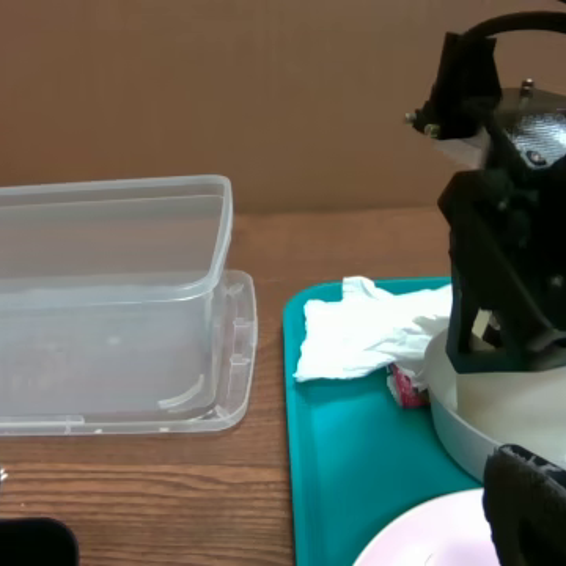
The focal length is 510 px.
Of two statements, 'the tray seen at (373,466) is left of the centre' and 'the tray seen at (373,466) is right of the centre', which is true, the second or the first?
the second
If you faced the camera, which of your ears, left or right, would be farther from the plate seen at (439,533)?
right
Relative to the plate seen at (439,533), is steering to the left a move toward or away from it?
away from
